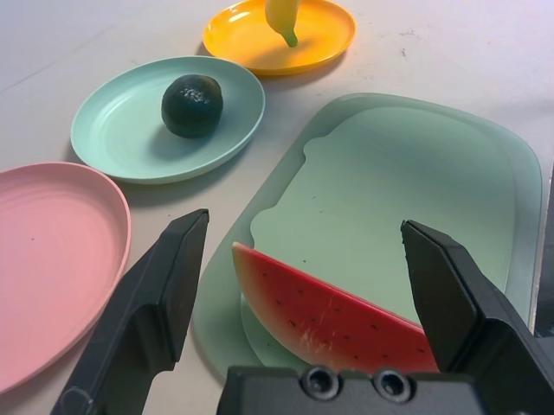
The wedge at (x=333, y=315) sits 16.5 centimeters from the camera.
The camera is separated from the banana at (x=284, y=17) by 37.8 centimeters.
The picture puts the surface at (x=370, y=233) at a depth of 25.7 centimeters.
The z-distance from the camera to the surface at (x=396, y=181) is 28.7 centimeters.
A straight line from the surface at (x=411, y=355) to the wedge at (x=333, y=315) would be 3.8 centimeters long.
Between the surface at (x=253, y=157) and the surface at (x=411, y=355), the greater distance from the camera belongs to the surface at (x=253, y=157).
